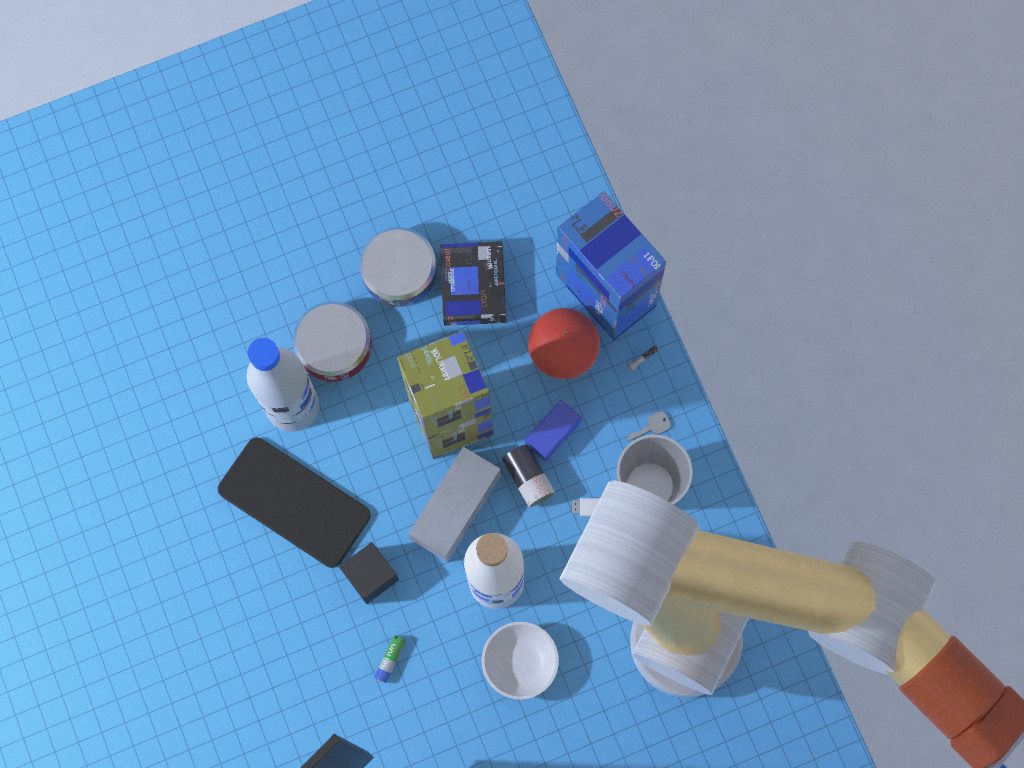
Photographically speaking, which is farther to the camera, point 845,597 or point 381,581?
point 381,581

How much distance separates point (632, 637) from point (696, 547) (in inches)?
13.73

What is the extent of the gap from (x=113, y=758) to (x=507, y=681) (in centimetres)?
42.6

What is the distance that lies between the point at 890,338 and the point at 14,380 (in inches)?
53.90

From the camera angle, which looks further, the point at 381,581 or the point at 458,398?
the point at 381,581

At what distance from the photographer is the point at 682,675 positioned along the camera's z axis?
1.85 metres

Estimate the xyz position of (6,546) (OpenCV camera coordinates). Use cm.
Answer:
(-55.2, 17.7, 203.0)

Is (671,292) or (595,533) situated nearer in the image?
(595,533)

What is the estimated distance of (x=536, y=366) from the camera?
2038 millimetres

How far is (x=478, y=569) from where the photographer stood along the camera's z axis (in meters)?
1.85

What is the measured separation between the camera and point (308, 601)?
79.20 inches

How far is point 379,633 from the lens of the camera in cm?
200.3

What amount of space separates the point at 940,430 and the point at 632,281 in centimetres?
104.5

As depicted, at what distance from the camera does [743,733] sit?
6.472 ft

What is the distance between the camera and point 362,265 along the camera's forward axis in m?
2.07

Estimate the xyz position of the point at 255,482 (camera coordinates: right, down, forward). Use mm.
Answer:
(-281, 108, 2035)

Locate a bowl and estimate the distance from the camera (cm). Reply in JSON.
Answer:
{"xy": [520, 660], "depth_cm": 199.0}

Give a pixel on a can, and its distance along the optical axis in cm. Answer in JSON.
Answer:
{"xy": [332, 341], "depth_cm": 204.5}

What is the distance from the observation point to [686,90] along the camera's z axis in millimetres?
2941
